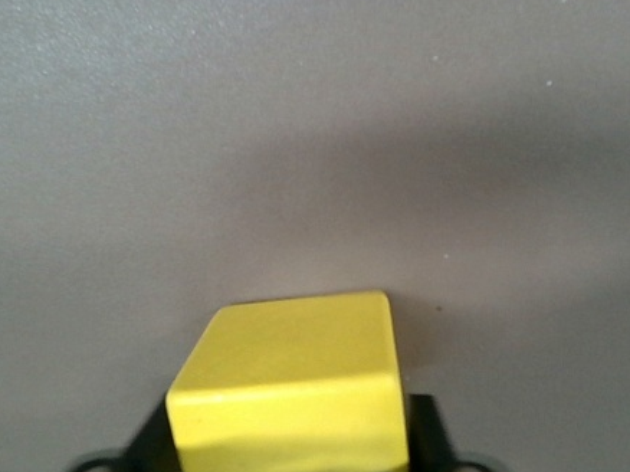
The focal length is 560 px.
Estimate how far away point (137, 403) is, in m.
0.168
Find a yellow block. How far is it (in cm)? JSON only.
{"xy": [286, 400], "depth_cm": 11.2}
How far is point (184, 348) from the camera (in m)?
0.163
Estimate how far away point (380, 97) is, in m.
0.143
